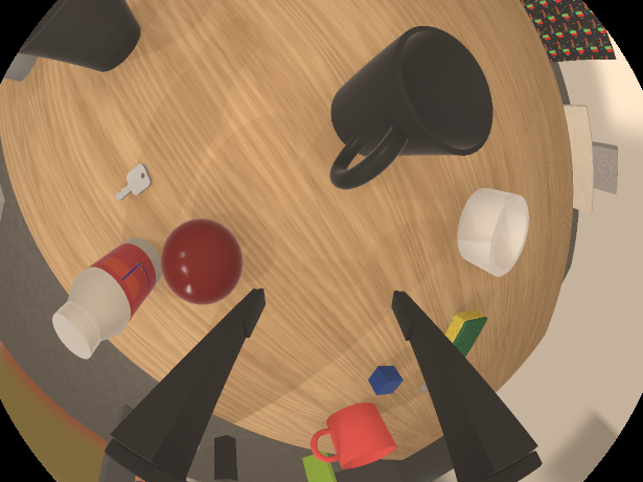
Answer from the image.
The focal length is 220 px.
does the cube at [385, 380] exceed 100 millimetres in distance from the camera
yes
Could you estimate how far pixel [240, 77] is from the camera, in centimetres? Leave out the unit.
12.3
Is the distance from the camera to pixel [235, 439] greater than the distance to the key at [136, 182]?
yes
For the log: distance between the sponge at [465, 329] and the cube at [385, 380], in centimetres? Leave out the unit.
12.8
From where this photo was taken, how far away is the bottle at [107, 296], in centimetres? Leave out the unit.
7.8
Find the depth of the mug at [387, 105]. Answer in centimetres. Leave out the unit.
8.2
